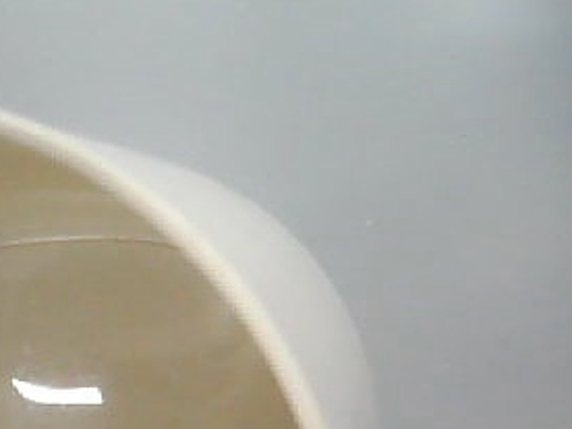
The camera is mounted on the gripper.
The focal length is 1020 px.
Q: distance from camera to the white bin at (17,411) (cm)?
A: Approximately 20.8 cm.
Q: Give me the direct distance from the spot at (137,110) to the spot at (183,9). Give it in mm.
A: Around 278 mm.
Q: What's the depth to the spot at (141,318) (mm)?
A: 200 mm.
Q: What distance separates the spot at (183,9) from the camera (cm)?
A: It's about 186.5 cm away.
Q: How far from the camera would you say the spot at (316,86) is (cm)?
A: Depth: 168.8 cm.
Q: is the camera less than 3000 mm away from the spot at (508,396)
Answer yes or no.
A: Yes
